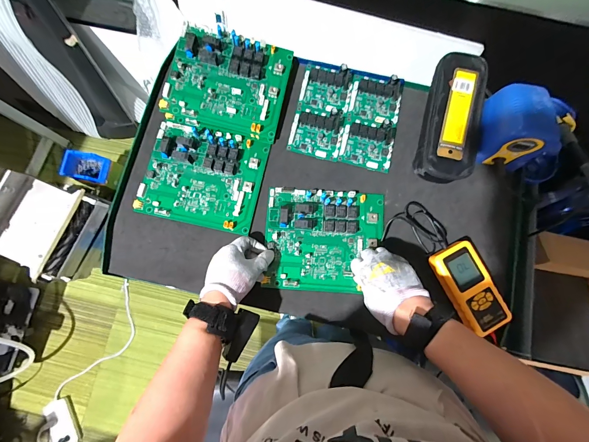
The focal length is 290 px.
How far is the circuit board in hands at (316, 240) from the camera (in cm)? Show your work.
Endpoints: (264, 236), (382, 236)
Real size ≈ 19.8 cm
Apparent size = 382 - 264 = 118 px
Depth = focal length · real size / apparent size = 290 · 19.8 / 118 = 48.7 cm
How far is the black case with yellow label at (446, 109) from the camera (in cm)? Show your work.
Endpoints: (469, 53), (440, 183)
Real size ≈ 23.7 cm
Apparent size = √((469 - 440)² + (183 - 53)²) = 133 px
Depth = focal length · real size / apparent size = 290 · 23.7 / 133 = 51.7 cm
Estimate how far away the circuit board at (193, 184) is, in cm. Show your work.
Endpoints: (147, 164), (259, 188)
Real size ≈ 19.9 cm
Apparent size = √((259 - 147)² + (188 - 164)²) = 115 px
Depth = focal length · real size / apparent size = 290 · 19.9 / 115 = 50.2 cm
